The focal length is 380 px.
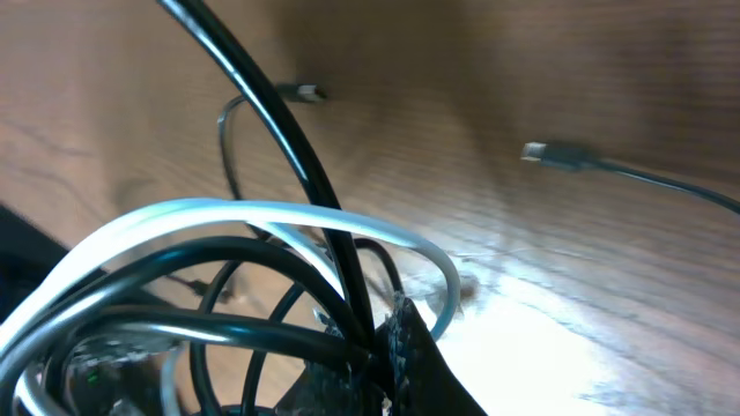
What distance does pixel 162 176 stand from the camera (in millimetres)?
343

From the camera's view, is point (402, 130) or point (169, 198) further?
point (169, 198)

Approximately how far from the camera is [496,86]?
170 mm

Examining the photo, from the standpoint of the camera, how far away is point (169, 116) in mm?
331

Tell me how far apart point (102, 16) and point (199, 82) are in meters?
0.21

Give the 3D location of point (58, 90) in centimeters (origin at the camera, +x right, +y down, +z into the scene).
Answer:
(-40.2, -15.1, 48.4)

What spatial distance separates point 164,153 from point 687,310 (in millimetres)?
373

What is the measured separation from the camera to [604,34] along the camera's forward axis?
145mm

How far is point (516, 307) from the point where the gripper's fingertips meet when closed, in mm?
102

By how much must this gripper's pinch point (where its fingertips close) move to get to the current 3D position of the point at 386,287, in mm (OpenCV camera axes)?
(11, 10, 113)

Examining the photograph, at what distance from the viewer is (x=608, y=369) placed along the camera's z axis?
0.15 meters

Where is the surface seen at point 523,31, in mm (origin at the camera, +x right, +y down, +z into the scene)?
(68, -76, 162)

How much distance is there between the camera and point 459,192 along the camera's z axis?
0.18m

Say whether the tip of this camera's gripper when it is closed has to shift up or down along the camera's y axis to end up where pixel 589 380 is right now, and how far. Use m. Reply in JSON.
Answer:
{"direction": "down", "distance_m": 0.037}

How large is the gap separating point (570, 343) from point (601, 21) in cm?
13.1

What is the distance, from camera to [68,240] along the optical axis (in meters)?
0.49

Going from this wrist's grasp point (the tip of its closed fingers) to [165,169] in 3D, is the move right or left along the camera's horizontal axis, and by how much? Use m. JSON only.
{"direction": "left", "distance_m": 0.182}

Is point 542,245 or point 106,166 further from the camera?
point 106,166

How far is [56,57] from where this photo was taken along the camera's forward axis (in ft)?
1.59

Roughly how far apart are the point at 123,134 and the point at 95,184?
92mm

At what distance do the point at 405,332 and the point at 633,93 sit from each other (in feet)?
0.43

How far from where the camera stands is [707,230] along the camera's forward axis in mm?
131

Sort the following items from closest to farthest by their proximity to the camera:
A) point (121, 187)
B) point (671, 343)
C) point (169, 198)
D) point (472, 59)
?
1. point (671, 343)
2. point (472, 59)
3. point (169, 198)
4. point (121, 187)

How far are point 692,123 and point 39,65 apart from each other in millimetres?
712

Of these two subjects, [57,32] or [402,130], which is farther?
[57,32]

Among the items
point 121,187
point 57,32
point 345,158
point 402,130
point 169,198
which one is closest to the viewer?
point 402,130

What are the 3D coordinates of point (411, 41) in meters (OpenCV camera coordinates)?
(0.023, -0.085, 0.193)
